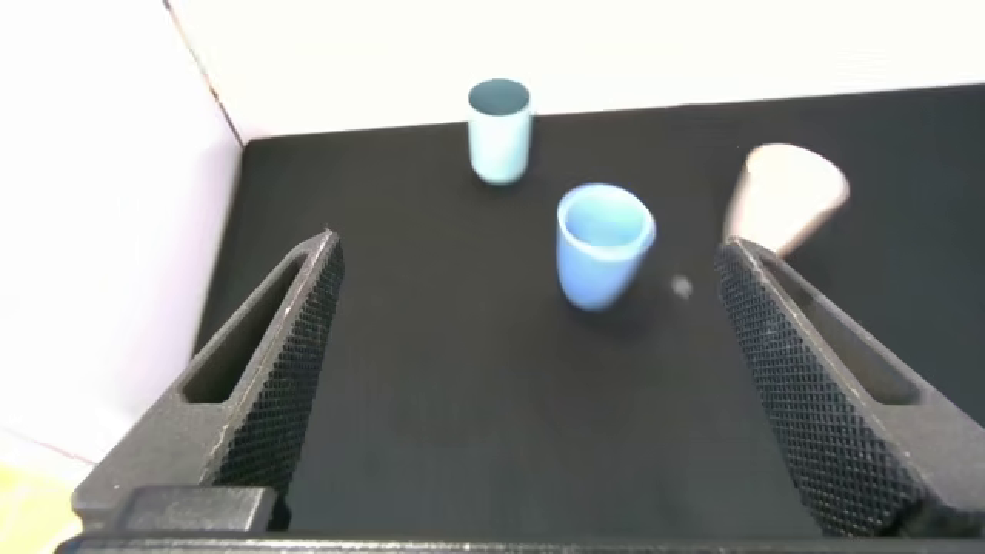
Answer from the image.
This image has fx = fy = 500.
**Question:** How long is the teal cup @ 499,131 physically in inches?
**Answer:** About 5 inches

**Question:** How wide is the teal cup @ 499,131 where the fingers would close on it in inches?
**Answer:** About 3 inches

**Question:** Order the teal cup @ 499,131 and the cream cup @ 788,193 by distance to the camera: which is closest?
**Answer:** The cream cup

